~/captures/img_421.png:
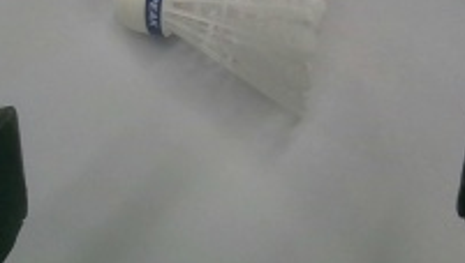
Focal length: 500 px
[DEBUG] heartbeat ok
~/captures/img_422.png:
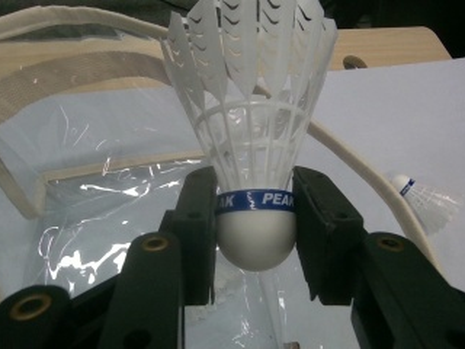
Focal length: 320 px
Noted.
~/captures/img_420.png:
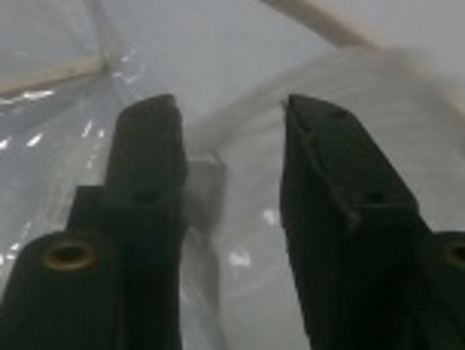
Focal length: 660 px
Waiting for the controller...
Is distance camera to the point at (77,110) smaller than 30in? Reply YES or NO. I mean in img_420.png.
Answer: YES
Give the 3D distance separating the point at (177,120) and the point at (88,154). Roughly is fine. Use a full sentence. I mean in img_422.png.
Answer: The point at (177,120) and the point at (88,154) sit about 4in from each other.
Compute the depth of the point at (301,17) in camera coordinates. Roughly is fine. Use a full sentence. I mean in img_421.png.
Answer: Relative to the camera, the point at (301,17) sits at a depth of 6in.
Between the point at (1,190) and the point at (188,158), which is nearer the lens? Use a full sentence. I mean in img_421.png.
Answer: Comparing the point at (188,158) and the point at (1,190), the smaller distance from the camera belongs to the point at (1,190).
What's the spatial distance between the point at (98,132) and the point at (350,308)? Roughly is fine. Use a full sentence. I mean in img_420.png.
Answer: Taking depth into account, the point at (98,132) and the point at (350,308) are 11in apart.
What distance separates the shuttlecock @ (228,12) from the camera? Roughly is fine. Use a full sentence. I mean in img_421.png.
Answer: The shuttlecock @ (228,12) lies at roughly 7in from the camera.
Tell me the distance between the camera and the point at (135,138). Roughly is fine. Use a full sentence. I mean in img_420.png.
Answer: From where the picture was taken, the point at (135,138) is about 4in away.
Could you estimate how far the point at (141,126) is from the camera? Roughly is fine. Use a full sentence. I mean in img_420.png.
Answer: Looking through the camera, the point at (141,126) is about 4in away.
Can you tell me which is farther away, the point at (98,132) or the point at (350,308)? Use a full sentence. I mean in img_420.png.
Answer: For the point at (98,132) versus the point at (350,308), the deeper object is the point at (98,132).
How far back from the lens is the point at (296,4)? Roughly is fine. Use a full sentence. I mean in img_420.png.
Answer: The image puts the point at (296,4) at a depth of 6in.
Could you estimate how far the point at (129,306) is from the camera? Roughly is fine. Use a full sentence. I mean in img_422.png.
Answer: The image puts the point at (129,306) at a depth of 2in.
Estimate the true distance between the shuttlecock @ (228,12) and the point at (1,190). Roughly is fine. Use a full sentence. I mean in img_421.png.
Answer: The Euclidean distance from the shuttlecock @ (228,12) to the point at (1,190) measures 4in.
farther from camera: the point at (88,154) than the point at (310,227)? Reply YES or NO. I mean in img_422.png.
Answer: YES
